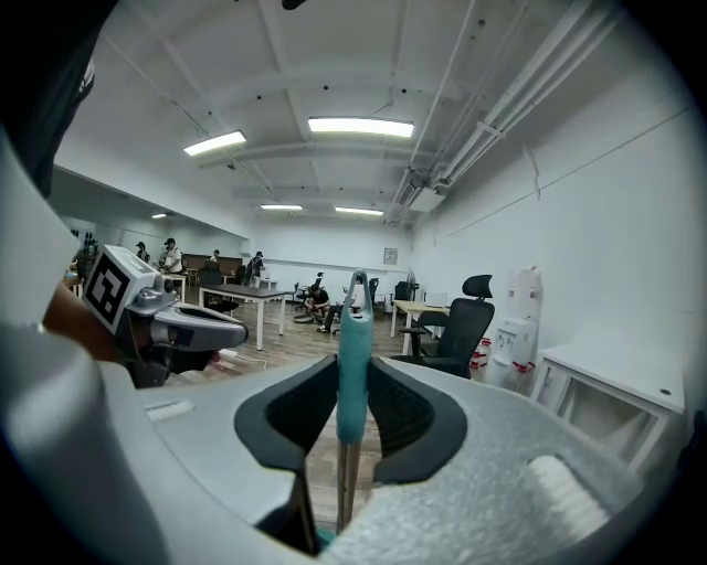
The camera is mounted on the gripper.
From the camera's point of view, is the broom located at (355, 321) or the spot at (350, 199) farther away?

The spot at (350, 199) is the more distant one.

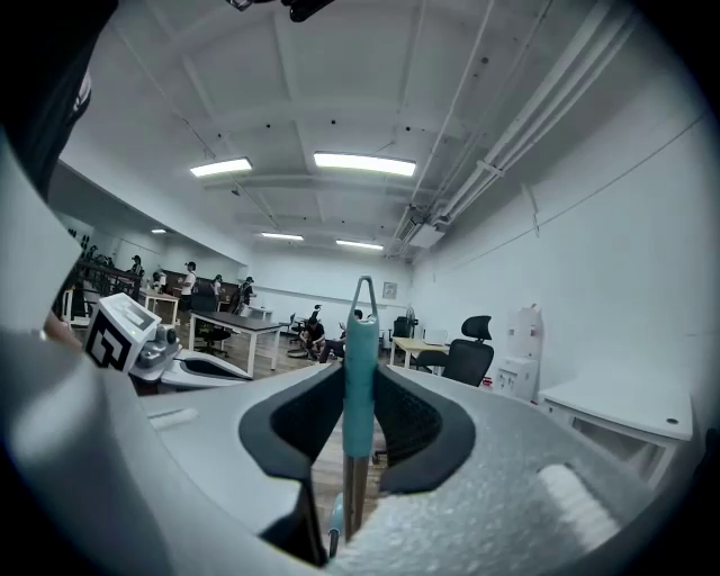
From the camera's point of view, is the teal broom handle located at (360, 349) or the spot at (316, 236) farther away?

The spot at (316, 236) is the more distant one.

